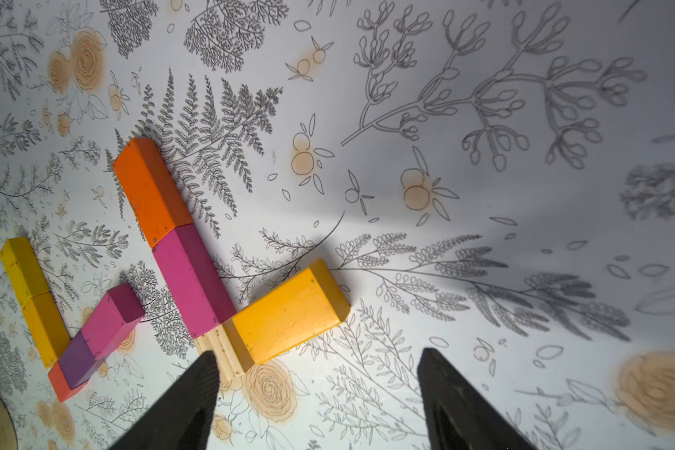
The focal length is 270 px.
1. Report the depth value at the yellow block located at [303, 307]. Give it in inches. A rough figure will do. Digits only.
5
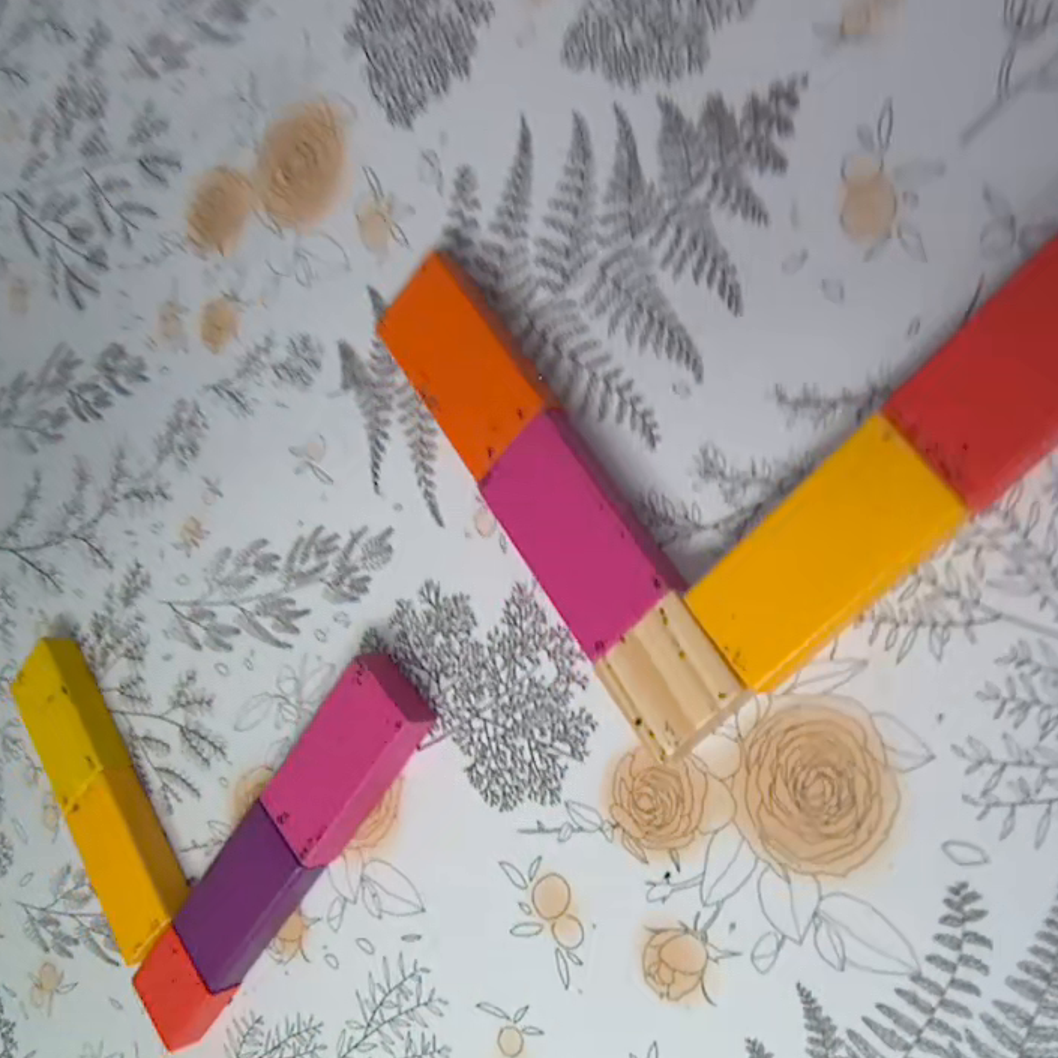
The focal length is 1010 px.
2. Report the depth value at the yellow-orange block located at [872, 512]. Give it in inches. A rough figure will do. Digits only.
9
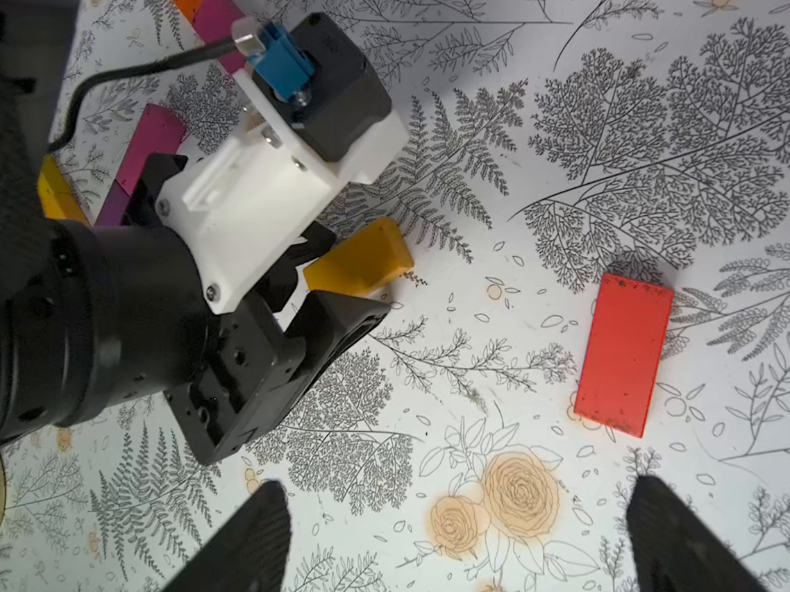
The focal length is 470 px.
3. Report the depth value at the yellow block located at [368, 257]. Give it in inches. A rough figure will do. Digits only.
10
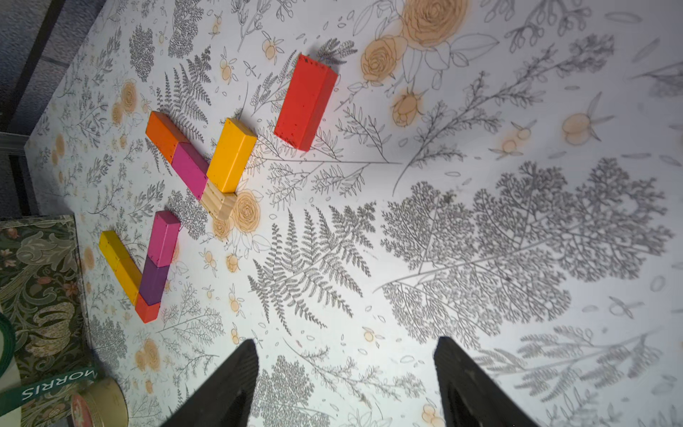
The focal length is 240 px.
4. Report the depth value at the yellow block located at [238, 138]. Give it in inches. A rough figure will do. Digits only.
9
